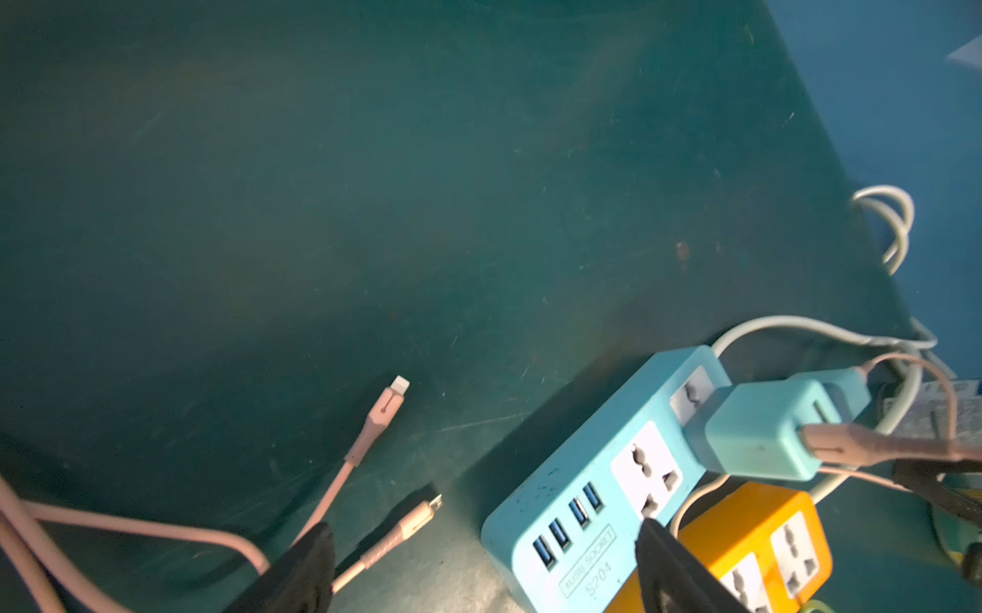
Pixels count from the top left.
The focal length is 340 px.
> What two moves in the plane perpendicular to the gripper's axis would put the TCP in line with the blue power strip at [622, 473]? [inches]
2.5 in right, then 1.5 in down.
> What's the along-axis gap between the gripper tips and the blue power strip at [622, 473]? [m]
0.051 m.
